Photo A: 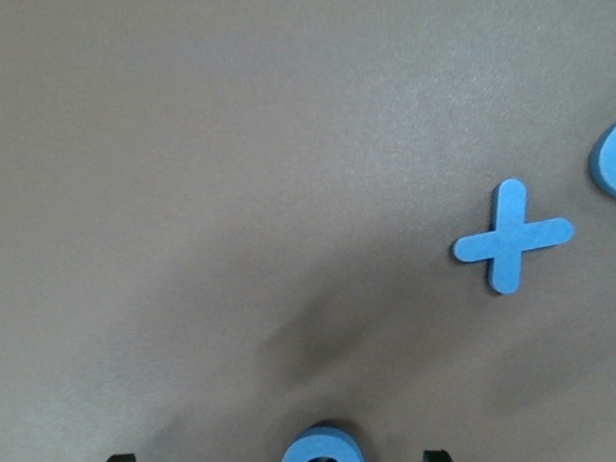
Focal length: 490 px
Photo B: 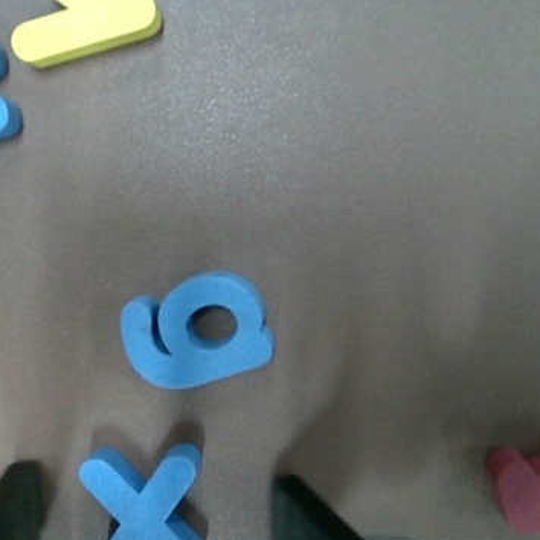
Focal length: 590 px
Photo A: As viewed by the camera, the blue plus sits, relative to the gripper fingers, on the right.
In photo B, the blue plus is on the left.
